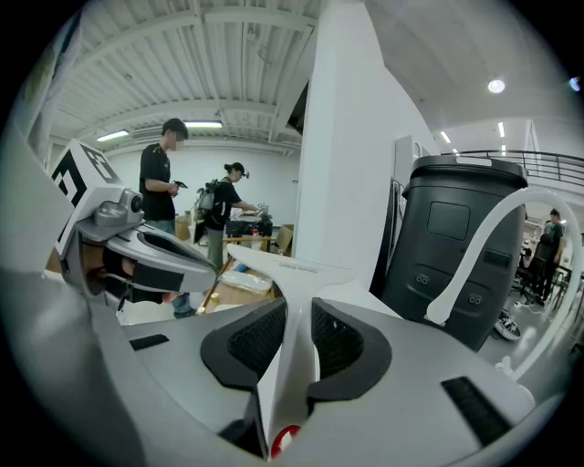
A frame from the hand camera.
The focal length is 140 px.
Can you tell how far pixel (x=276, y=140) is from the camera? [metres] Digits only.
2.946
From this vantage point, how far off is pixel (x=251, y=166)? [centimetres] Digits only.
339.9
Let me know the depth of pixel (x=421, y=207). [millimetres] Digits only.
444
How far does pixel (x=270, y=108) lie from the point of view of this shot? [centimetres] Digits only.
195.1
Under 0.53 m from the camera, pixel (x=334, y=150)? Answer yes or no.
yes
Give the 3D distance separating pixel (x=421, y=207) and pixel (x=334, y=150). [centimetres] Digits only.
44.1
